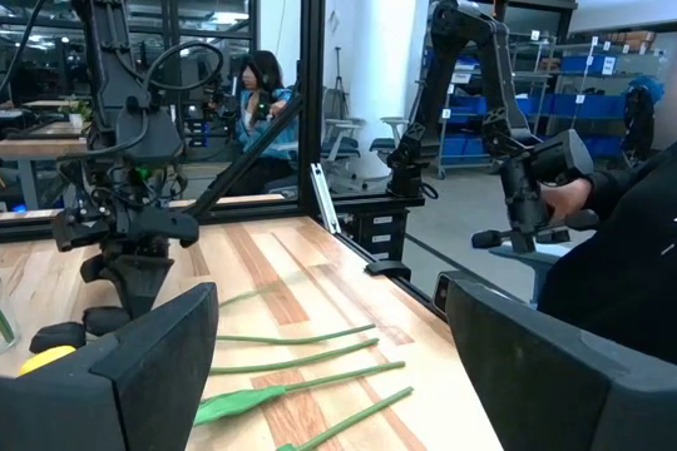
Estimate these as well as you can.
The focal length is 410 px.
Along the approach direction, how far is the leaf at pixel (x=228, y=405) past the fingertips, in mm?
~175 mm.

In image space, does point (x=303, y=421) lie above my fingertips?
No.

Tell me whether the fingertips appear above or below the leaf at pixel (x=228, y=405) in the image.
Above.

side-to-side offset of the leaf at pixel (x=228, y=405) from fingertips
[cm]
7.2 cm left.

